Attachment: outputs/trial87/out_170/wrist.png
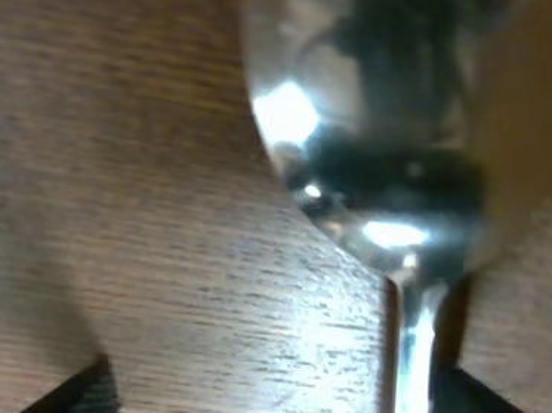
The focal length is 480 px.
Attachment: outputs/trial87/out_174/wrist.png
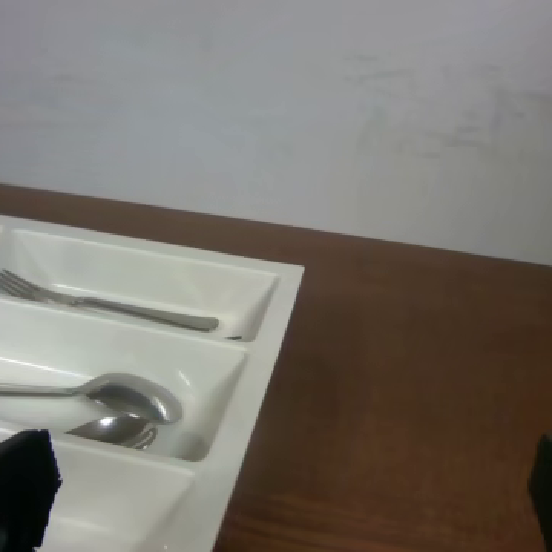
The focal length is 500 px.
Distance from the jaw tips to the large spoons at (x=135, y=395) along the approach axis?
Something like 195 millimetres.
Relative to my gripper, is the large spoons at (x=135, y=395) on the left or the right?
The answer is left.
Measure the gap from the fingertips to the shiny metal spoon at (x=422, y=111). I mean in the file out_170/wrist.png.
The fingertips are 61 millimetres from the shiny metal spoon at (x=422, y=111).
